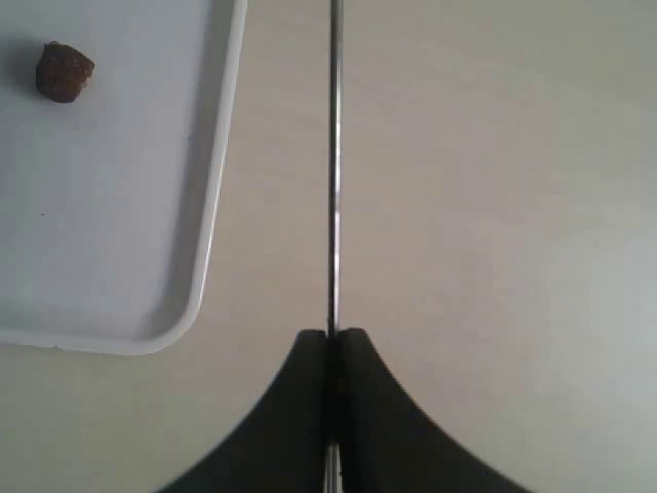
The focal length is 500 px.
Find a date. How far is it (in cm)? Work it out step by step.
Pixel: (65, 72)
Edges: (52, 101), (73, 47)
Size in pixels = sqrt((73 - 52)^2 + (101 - 47)^2) = 58 px
True size ≈ 2.7 cm
Distance = focal length * true size / size in pixels = 500 * 2.7 / 58 = 23.3 cm
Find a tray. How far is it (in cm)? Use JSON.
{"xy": [205, 236], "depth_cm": 25.3}
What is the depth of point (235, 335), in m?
0.259
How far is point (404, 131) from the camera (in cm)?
27.7
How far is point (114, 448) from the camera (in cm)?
24.7
